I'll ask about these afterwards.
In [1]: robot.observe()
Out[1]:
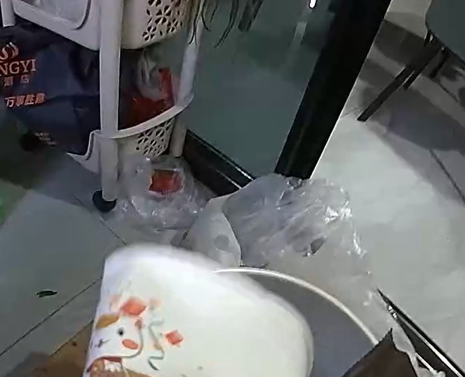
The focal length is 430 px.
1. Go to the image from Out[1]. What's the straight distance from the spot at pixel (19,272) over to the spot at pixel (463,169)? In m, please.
1.391 metres
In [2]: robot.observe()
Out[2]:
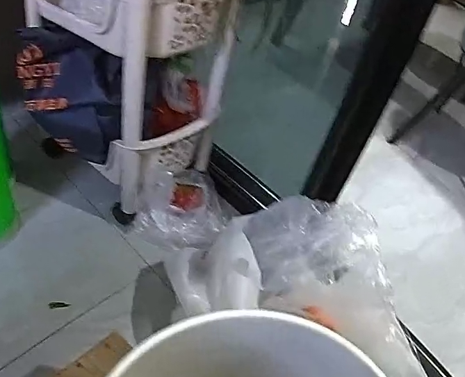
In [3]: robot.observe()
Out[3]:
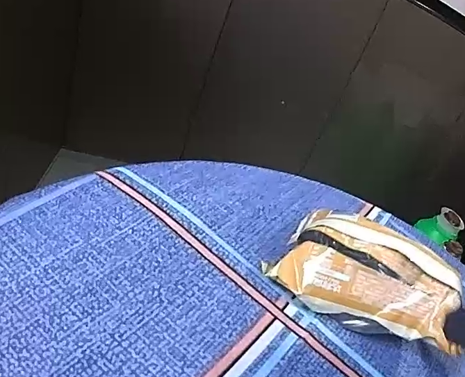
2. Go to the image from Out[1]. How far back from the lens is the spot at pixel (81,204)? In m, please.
0.875 metres
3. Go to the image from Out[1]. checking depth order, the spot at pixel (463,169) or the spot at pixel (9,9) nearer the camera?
The spot at pixel (9,9)
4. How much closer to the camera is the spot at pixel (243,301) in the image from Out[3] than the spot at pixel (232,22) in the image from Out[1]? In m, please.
0.499 metres
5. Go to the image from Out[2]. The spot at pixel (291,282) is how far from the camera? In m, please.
0.714 metres
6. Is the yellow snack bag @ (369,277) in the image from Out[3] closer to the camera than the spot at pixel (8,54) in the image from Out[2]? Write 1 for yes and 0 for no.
1
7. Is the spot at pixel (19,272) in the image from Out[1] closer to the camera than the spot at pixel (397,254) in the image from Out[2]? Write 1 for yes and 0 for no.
1
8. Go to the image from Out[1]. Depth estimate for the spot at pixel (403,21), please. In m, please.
2.368 metres
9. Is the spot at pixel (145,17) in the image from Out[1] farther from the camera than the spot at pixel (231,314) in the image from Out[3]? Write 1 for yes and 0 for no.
1
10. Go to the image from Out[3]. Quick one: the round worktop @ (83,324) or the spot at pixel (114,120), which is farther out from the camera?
The spot at pixel (114,120)
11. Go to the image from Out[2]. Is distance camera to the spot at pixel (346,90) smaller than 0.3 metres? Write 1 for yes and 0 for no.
0
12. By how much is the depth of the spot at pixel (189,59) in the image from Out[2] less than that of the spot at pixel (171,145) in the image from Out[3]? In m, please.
0.300 metres
